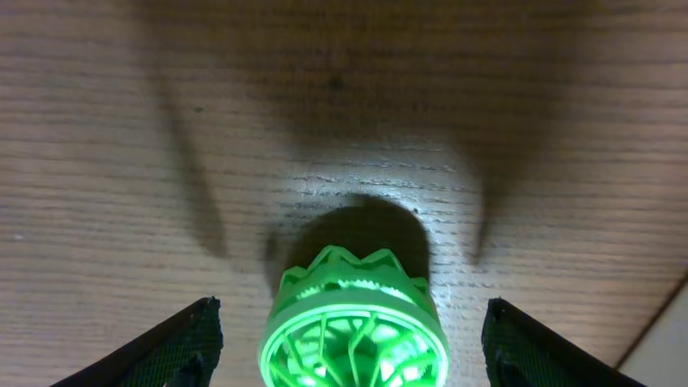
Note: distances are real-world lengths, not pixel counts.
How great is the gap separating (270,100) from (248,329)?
0.08 m

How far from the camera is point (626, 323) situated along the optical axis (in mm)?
115

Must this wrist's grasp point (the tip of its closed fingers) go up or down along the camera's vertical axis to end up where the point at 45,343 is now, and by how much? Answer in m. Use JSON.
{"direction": "down", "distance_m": 0.021}

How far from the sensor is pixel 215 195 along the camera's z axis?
0.10m

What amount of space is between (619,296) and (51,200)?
6.86 inches

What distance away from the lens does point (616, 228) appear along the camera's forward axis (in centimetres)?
9.8

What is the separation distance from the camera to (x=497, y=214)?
0.318ft

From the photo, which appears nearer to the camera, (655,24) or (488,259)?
(655,24)

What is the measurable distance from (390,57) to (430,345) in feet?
0.23

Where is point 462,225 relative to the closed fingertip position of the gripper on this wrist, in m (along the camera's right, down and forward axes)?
(0.034, -0.025, 0.004)

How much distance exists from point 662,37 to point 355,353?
0.327ft

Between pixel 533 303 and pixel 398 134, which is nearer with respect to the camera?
pixel 398 134

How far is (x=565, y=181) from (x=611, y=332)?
0.07m

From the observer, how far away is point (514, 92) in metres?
0.08

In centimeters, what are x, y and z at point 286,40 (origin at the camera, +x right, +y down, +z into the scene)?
(-1.3, -3.4, 7.7)

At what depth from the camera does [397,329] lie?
86mm

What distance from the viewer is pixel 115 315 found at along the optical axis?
0.393 feet

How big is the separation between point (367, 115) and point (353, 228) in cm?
3.3

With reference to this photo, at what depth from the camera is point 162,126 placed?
8.7 centimetres

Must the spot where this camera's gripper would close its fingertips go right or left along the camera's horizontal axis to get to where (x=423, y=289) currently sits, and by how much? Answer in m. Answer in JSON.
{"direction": "right", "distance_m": 0.023}

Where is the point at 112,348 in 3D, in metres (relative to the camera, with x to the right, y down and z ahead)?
(-0.087, 0.057, 0.128)

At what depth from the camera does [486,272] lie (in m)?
0.11

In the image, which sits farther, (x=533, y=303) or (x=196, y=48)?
(x=533, y=303)

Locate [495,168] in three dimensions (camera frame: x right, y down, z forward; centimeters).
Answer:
(3.9, -0.7, 9.0)

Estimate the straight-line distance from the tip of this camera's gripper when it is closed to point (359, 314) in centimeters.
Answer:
1.3
